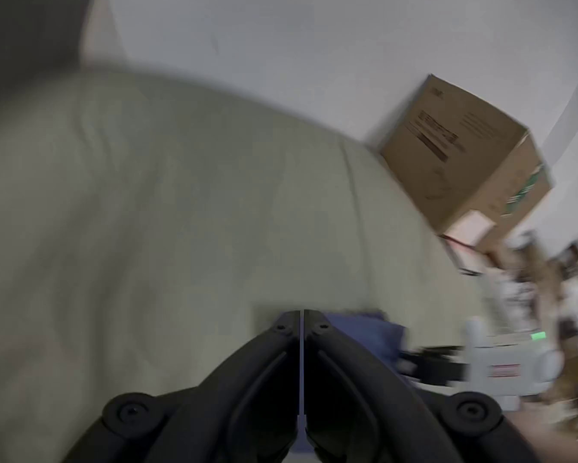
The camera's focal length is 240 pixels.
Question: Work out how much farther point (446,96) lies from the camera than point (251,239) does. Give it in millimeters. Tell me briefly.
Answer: The difference in camera distance, point (446,96) minus point (251,239), is 438 mm.

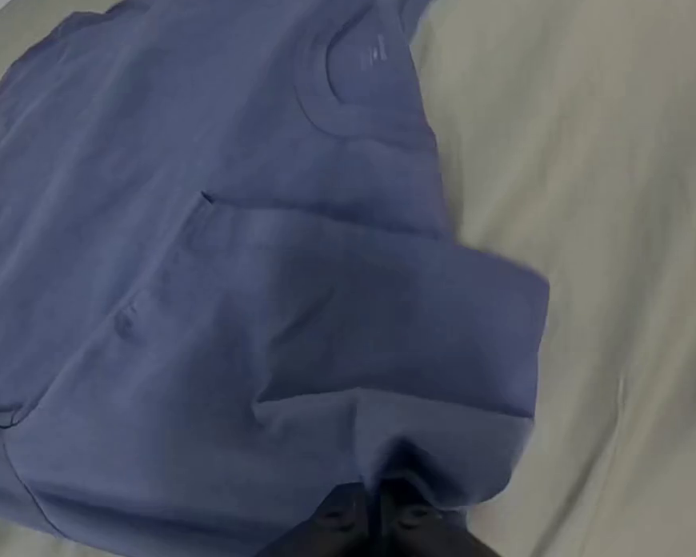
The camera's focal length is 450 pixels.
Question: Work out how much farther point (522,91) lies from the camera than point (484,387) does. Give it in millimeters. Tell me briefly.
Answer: The difference in camera distance, point (522,91) minus point (484,387), is 54 mm.

